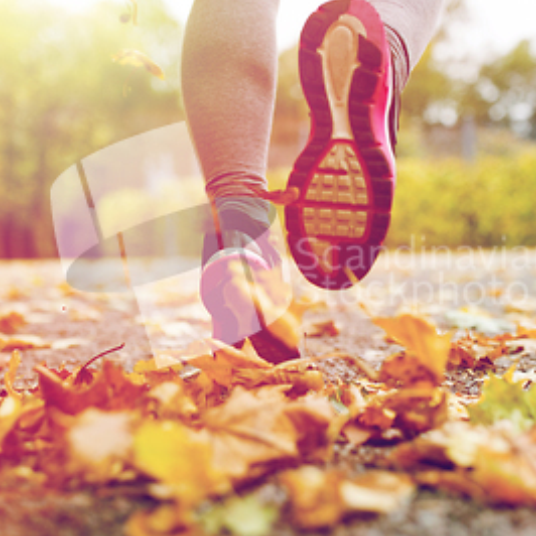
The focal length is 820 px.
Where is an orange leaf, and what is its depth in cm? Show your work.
Location: (420, 341)
Edge pixels: (373, 319), (446, 361)
Span in pixels = sqrt((446 - 373)^2 + (361 - 319)^2) = 84 px
Physical span ≈ 7.1 cm
Distance = focal length * physical span / span in pixels = 820 * 7.1 / 84 = 69.3 cm
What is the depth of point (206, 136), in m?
0.94
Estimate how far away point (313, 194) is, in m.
0.94
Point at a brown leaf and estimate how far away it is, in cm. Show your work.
Location: (250, 430)
Edge pixels: (212, 456), (285, 408)
Span in pixels = sqrt((285 - 212)^2 + (456 - 408)^2) = 87 px
Physical span ≈ 6.6 cm
Distance = focal length * physical span / span in pixels = 820 * 6.6 / 87 = 62.2 cm
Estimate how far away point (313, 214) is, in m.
0.94
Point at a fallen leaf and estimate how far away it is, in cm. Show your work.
Location: (176, 460)
Edge pixels: (140, 428), (216, 492)
Span in pixels = sqrt((216 - 140)^2 + (492 - 428)^2) = 99 px
Physical span ≈ 6.5 cm
Distance = focal length * physical span / span in pixels = 820 * 6.5 / 99 = 53.8 cm
